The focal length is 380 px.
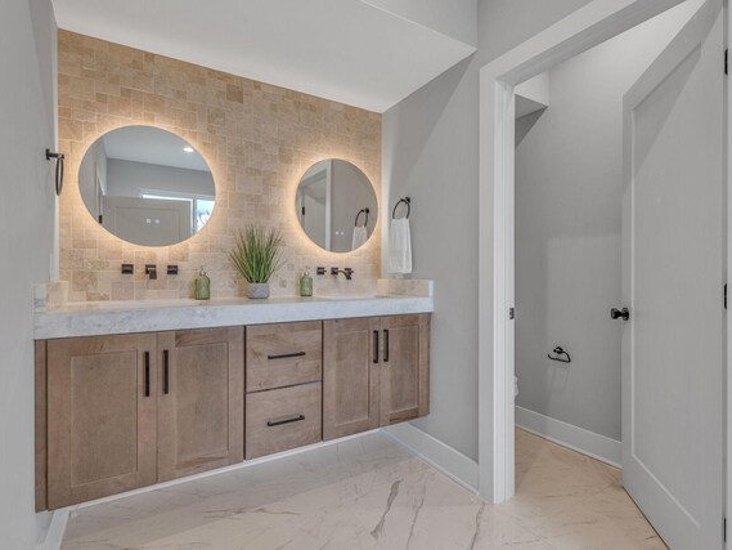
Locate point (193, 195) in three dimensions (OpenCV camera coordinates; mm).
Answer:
(-999, -461, 2202)

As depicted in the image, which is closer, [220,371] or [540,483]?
[220,371]

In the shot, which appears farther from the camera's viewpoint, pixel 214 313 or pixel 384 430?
pixel 384 430

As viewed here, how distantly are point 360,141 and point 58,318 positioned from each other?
6.96 ft

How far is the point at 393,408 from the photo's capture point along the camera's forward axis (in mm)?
2217

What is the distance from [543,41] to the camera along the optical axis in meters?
1.66

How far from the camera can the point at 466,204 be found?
2.08m

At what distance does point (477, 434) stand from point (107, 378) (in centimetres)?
172

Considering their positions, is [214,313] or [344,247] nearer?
[214,313]

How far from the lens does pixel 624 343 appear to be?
1947mm

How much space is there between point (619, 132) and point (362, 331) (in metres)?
1.90

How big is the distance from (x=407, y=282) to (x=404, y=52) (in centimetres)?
132

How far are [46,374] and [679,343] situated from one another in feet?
7.73

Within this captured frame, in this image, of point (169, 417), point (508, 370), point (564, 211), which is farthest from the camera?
point (564, 211)

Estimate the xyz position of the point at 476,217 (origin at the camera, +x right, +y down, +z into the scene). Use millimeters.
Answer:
(572, -299, 2008)

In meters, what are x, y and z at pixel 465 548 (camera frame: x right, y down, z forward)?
(0.40, 1.10, 1.56)

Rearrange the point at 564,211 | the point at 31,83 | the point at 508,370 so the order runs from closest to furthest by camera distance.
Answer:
the point at 31,83 < the point at 508,370 < the point at 564,211

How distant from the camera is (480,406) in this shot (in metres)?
1.95

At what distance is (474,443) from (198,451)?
1.35 metres

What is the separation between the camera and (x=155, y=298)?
2.09 meters

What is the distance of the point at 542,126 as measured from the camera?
2722 millimetres

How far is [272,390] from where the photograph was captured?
1.82m

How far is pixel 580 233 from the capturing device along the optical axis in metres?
2.46
